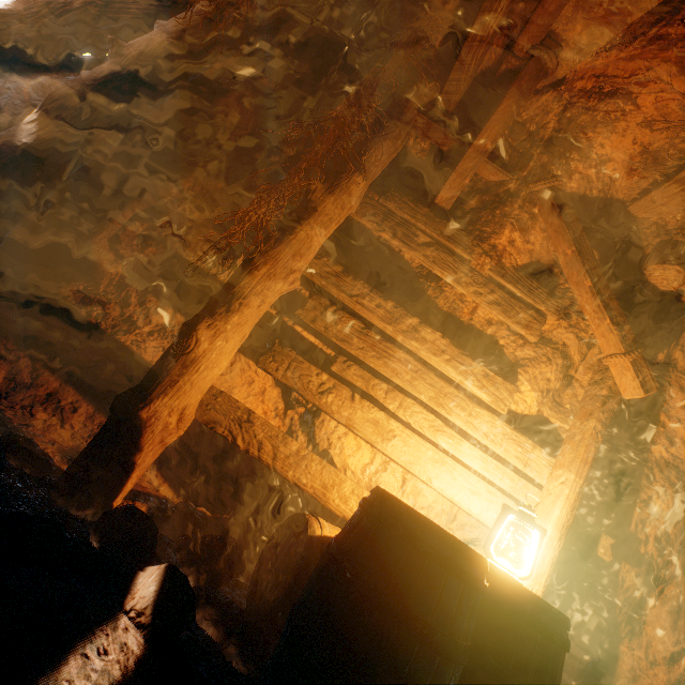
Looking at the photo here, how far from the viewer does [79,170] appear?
286cm

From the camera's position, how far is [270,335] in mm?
3012

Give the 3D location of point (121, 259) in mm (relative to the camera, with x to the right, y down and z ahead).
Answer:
(-1884, -707, 2920)

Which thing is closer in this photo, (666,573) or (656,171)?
(656,171)

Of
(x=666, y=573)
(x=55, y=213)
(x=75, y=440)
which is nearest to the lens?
(x=75, y=440)

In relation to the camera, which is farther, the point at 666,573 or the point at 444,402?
the point at 666,573

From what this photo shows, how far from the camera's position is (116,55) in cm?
268

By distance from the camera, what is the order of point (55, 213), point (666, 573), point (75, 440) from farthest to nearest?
1. point (666, 573)
2. point (55, 213)
3. point (75, 440)

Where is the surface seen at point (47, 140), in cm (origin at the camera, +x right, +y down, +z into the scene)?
(-214, -146, 248)

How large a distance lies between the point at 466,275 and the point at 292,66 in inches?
102

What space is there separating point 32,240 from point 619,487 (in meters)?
5.31

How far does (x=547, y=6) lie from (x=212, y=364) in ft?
10.8

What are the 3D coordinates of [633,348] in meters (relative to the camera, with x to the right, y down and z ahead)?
(2.17, 0.04, 2.56)

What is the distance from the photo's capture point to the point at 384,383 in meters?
2.64

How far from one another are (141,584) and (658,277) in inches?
154

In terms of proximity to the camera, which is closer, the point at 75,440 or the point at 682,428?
the point at 75,440

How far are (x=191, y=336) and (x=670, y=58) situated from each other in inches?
138

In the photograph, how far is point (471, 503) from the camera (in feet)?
8.23

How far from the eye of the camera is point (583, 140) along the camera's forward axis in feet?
8.71

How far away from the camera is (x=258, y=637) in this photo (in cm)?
175

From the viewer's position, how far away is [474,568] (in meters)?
1.41

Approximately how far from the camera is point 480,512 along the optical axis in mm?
2504

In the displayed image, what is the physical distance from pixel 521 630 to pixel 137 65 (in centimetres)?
440
